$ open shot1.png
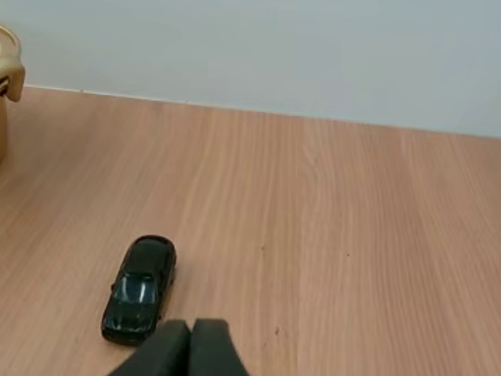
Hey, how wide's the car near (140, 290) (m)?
0.028
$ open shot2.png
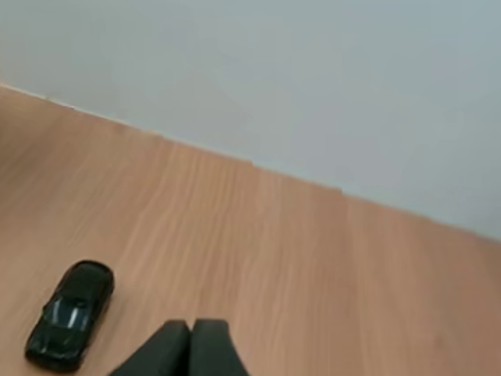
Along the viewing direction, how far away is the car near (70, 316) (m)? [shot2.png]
0.271
